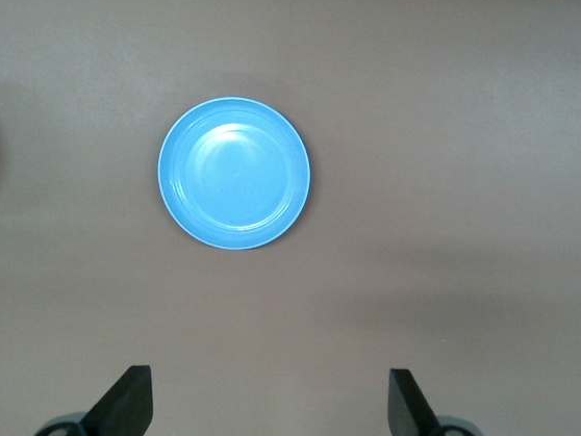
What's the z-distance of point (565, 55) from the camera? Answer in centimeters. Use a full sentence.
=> In camera coordinates, point (565, 55) has a depth of 52.3 cm.
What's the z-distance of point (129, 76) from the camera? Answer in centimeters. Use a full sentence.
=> In camera coordinates, point (129, 76) has a depth of 53.5 cm.
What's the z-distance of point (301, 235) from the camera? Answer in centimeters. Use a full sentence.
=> In camera coordinates, point (301, 235) has a depth of 56.5 cm.
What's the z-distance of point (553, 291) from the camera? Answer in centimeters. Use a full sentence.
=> In camera coordinates, point (553, 291) has a depth of 57.3 cm.
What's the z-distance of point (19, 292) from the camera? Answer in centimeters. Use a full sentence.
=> In camera coordinates, point (19, 292) has a depth of 58.4 cm.
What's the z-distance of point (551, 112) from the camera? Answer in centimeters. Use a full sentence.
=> In camera coordinates, point (551, 112) has a depth of 53.4 cm.
